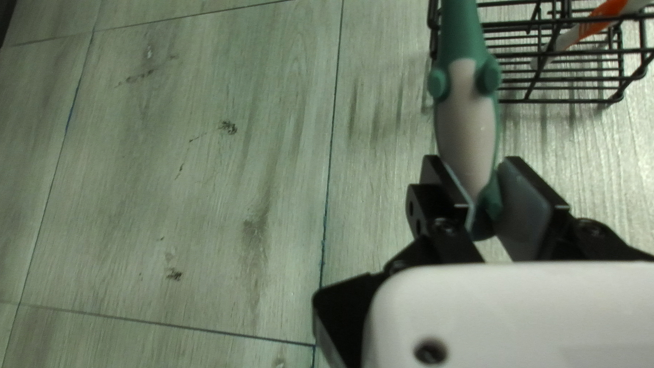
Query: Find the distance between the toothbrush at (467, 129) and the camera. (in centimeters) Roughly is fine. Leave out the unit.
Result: 14
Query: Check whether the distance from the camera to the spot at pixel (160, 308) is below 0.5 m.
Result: yep
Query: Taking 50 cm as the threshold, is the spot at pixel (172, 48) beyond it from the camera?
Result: nope
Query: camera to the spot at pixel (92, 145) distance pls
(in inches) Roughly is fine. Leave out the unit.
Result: 15
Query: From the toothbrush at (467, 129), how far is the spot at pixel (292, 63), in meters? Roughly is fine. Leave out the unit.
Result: 0.23
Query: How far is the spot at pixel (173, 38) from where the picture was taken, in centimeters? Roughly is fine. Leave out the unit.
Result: 40
